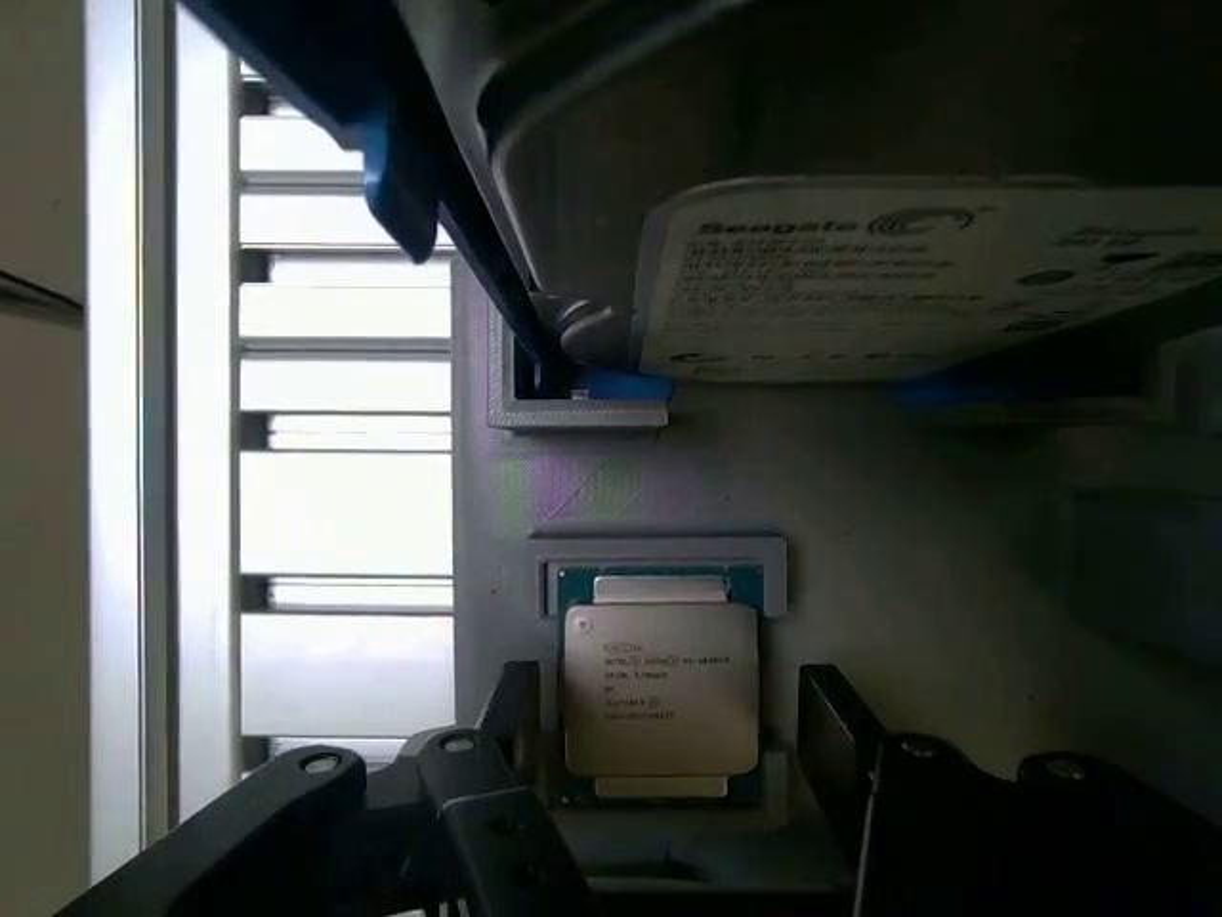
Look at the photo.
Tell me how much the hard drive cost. Can't tell from the photo.
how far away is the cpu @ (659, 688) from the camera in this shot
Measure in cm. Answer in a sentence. The depth is 15.9 centimetres.
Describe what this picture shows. A black gripper is open around an Intel processor resting in a grey holder, with a Seagate hard drive held in a blue-trimmed frame nearby and a bright slatted metal structure to the left.
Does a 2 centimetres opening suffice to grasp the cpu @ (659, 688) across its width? no
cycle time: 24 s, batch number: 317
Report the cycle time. 24 s
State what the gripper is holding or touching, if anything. The gripper doesn't appear to be holding anything; its open fingers are on either side of a processor chip.
